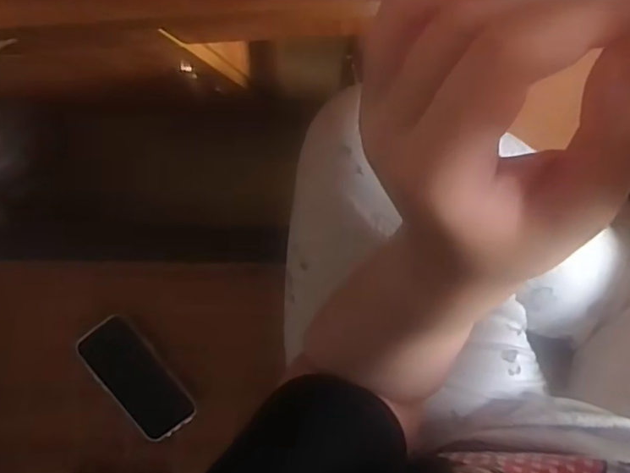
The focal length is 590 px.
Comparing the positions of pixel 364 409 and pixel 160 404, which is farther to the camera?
pixel 160 404

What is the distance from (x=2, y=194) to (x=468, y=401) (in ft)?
2.75

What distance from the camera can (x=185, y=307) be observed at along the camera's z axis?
2.280 ft

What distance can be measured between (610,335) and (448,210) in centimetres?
40.8

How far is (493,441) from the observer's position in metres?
0.46

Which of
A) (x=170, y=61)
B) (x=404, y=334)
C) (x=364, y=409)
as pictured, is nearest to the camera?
(x=404, y=334)

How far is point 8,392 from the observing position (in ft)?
2.28

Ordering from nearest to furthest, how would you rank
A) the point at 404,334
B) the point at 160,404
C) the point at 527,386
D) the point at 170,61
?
the point at 404,334 → the point at 527,386 → the point at 170,61 → the point at 160,404

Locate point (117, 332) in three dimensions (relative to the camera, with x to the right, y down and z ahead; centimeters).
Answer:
(-22.9, 11.2, 68.1)

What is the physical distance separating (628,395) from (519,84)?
43.0 centimetres

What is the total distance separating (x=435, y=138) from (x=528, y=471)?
0.25 m

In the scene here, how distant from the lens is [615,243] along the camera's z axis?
512 millimetres

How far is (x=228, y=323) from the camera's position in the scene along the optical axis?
2.325 feet

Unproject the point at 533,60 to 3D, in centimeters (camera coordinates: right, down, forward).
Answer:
(5.8, -4.6, 15.7)

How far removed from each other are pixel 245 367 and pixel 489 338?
327mm

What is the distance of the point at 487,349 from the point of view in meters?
0.48

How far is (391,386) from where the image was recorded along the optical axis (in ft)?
1.23

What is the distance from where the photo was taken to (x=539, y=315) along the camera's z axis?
0.52 metres

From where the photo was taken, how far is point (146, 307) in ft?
2.23

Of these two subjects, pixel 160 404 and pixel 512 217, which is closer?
pixel 512 217

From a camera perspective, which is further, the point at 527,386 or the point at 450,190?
the point at 527,386

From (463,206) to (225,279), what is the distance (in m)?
0.56

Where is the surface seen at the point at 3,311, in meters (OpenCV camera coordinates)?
(-0.361, 0.087, 0.679)
